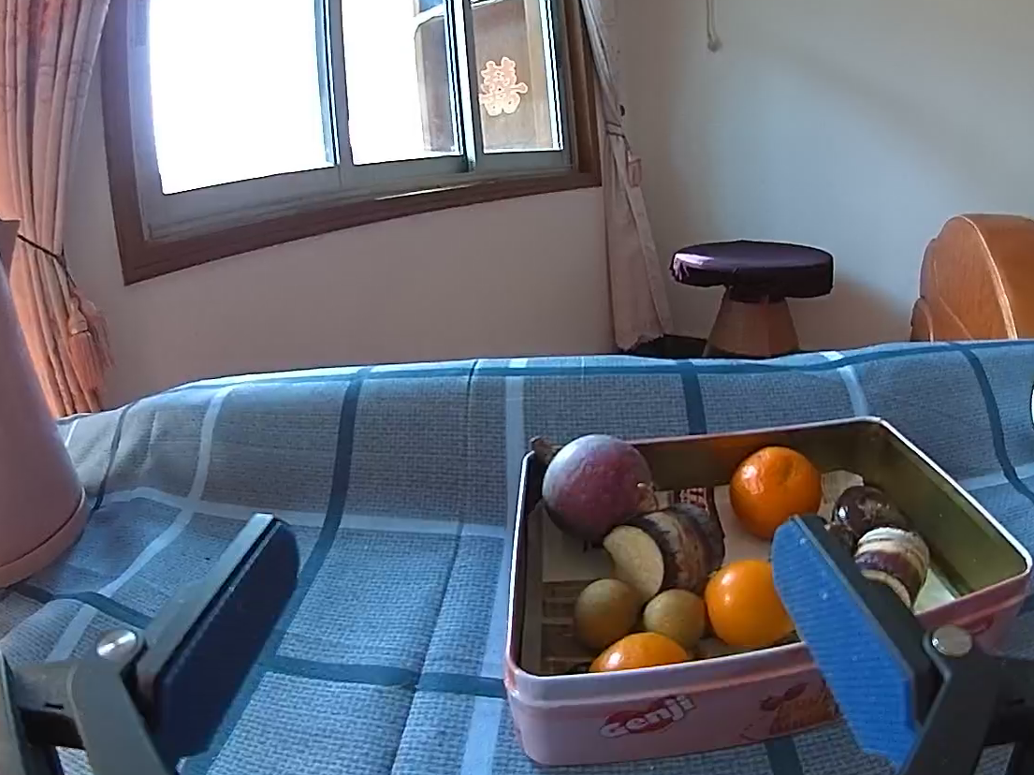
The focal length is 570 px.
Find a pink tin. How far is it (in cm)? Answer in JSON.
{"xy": [760, 694], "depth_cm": 14.6}
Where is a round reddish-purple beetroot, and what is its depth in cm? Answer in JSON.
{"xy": [598, 483], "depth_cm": 24.1}
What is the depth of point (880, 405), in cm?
30.5
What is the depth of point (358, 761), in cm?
16.1
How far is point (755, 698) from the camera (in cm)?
14.7
